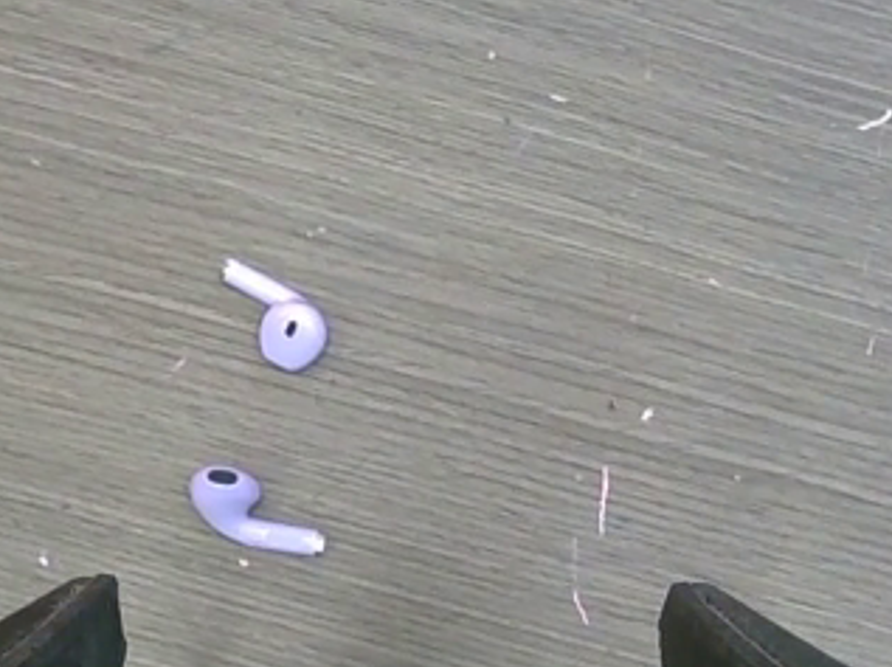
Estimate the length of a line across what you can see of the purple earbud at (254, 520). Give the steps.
Actual size ≈ 2.8 cm
Endpoints: (198, 474), (293, 553)
Size in the image = √((293 − 198)² + (553 − 474)²) = 124 px
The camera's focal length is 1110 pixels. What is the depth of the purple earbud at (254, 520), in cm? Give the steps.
Depth = focal length × actual size / size in the image = 1110 × 2.8 / 124 = 25.1 cm
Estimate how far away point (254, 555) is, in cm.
25.1
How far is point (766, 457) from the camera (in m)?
0.27
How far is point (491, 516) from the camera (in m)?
0.26
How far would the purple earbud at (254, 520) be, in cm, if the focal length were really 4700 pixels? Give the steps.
Depth = focal length × actual size / size in the image = 4700 × 2.8 / 124 = 106.1 cm
